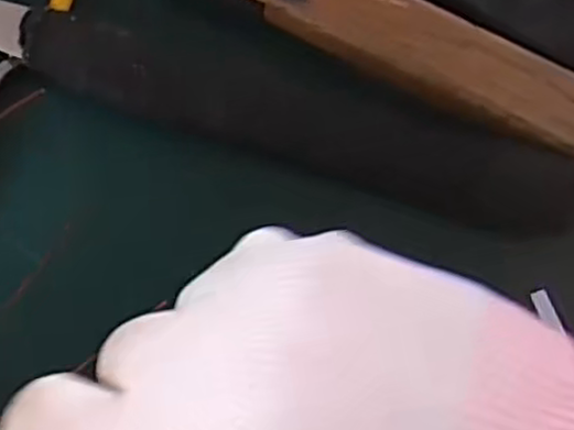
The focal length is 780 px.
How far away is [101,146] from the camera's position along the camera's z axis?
10.27 inches

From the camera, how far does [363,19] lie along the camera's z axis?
0.273 meters

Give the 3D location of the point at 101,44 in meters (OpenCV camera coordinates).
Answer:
(-0.064, -0.059, 0.260)

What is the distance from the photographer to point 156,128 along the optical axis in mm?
261

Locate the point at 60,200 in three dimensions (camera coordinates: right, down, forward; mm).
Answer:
(-78, -5, 262)

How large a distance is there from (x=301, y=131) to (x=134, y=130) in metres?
0.057

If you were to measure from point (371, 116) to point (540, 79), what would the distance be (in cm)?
5.7

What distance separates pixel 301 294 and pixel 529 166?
161mm

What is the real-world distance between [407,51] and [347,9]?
0.082 feet

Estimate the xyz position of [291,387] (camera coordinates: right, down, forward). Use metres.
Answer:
(0.000, 0.027, 0.128)

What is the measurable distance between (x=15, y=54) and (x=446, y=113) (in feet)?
0.496

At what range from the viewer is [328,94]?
0.274 m

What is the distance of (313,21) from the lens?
27.2cm

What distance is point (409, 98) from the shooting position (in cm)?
27.6

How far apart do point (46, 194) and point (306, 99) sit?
96 millimetres

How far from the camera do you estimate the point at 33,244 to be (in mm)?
262

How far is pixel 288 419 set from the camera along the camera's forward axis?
0.126m

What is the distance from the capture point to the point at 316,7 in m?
0.272
